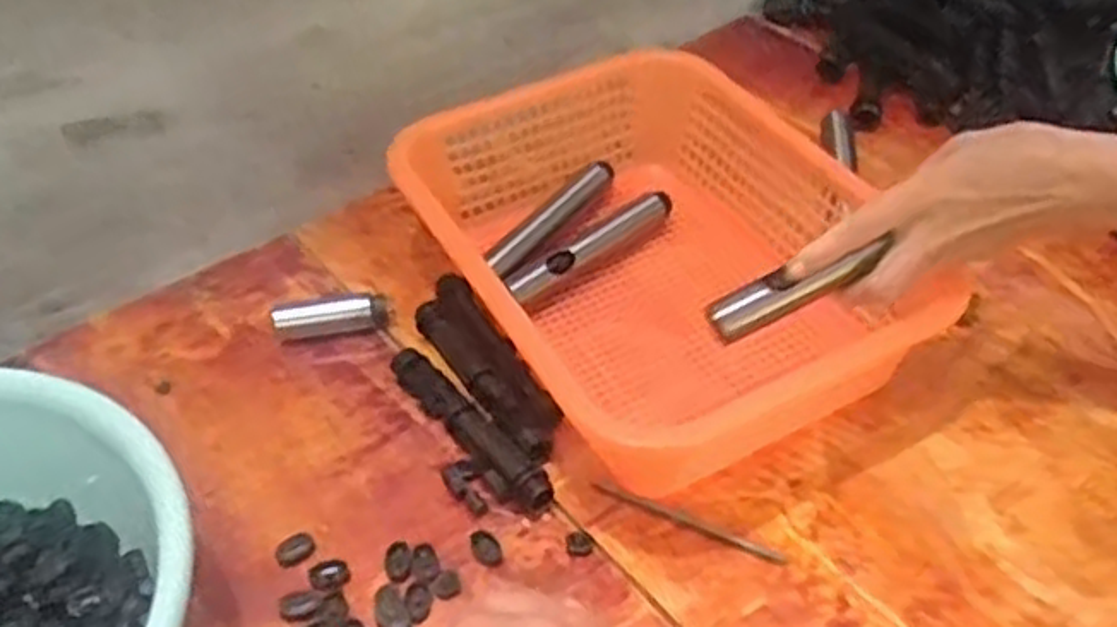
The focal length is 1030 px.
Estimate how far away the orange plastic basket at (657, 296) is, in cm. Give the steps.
Edges: (560, 74), (820, 419)
Physical span: about 28.5 cm
Span in pixels = sqrt((820 - 560)^2 + (419 - 74)^2) = 432 px
Depth = focal length * physical span / span in pixels = 1030 * 28.5 / 432 = 68.0 cm
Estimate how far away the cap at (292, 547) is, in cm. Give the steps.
Edges: (276, 561), (313, 537)
Physical span: about 2.4 cm
Span in pixels = sqrt((313 - 276)^2 + (561 - 537)^2) = 44 px
Depth = focal length * physical span / span in pixels = 1030 * 2.4 / 44 = 56.2 cm
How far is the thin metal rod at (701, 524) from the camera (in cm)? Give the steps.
Edges: (593, 482), (788, 562)
Physical span: about 11.8 cm
Span in pixels = sqrt((788 - 593)^2 + (562 - 482)^2) = 211 px
Depth = focal length * physical span / span in pixels = 1030 * 11.8 / 211 = 57.6 cm
